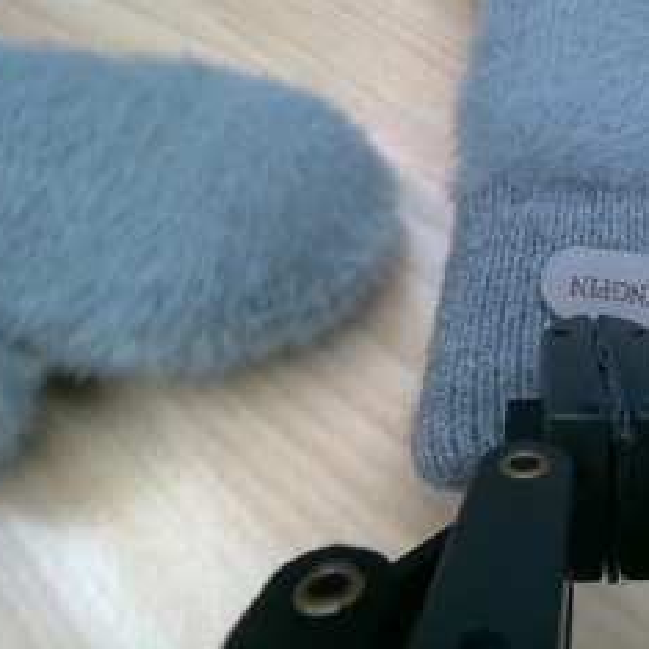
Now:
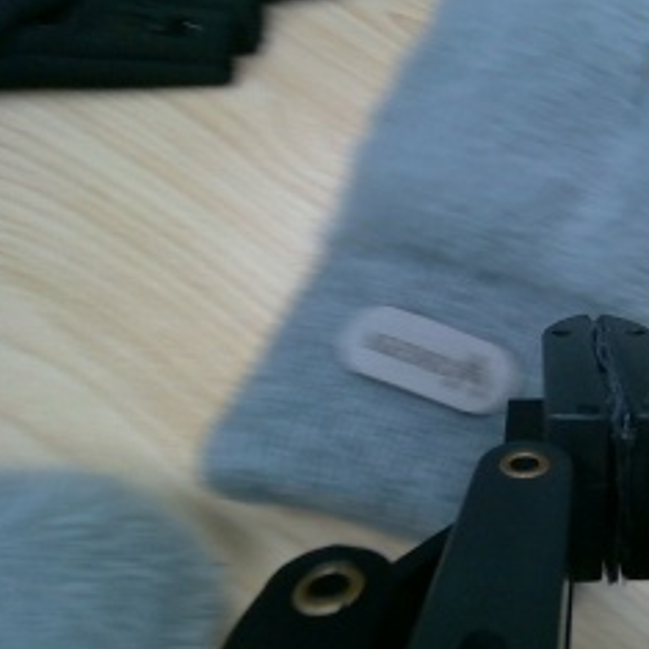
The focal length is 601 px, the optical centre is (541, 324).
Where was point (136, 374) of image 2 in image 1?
[299, 66]
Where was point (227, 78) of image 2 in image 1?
out of view
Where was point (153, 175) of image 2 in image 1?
out of view
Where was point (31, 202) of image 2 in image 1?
out of view
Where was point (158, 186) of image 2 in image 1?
out of view
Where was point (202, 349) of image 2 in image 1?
[354, 52]
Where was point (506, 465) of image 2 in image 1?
on the gripper
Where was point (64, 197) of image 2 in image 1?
out of view
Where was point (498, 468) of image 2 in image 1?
on the gripper
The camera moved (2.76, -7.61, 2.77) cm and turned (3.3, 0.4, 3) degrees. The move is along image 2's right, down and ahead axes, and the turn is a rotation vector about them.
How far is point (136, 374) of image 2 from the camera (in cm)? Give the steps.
Match in image 1: (299, 66)
Lens distortion: small
Without the rotation = (299, 66) rotated by (-3.3, -0.4, -3) degrees = (287, 118)
Shift in y = 118 - 374 = -256 px
Pixels from centre = 118 - 324 = -206 px
Depth = (focal length * move down - pixels from centre * move ahead) / shift = (601 * (-7.61) - (-206) * 2.77) / (-256) = (-4573.61 - (-570.62)) / (-256) = -4002.99 / (-256) = 15.6 cm
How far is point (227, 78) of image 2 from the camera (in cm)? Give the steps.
Match in image 1: out of view, so can't triangulate
Depth ≈ 20.6 cm
